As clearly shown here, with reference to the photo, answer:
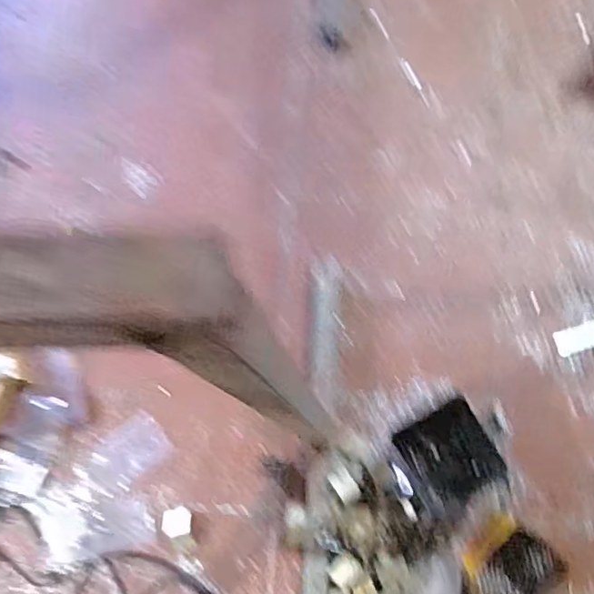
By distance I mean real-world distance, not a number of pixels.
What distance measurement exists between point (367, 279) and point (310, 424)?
0.287m

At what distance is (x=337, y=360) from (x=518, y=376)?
1.099ft

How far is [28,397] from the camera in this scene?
3.525 ft

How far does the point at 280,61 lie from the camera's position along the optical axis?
4.101 ft

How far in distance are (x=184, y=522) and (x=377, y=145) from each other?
0.799m

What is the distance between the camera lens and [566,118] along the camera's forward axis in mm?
1163

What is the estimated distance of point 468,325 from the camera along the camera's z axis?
3.534ft

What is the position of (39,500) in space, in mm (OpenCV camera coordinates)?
(-448, 371, 1054)

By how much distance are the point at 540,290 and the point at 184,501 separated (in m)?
0.759

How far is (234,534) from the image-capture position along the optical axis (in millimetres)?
997

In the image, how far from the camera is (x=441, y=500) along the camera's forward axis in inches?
37.22

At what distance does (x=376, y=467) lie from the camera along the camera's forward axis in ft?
3.196

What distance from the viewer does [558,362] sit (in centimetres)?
101.0

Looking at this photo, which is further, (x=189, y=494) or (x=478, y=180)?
(x=478, y=180)

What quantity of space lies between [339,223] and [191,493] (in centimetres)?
57.6

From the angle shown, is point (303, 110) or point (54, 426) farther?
point (303, 110)

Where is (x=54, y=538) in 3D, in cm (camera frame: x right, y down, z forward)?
(-42.0, 43.2, 103.2)

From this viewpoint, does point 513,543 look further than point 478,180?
No

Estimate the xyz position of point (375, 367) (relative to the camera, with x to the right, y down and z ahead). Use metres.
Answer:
(0.149, 0.137, 1.048)

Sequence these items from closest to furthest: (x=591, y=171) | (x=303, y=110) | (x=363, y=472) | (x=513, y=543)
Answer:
(x=513, y=543)
(x=363, y=472)
(x=591, y=171)
(x=303, y=110)

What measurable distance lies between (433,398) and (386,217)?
1.205ft

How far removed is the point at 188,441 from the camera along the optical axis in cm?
104.5

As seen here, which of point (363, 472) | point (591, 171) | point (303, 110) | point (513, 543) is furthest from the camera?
point (303, 110)
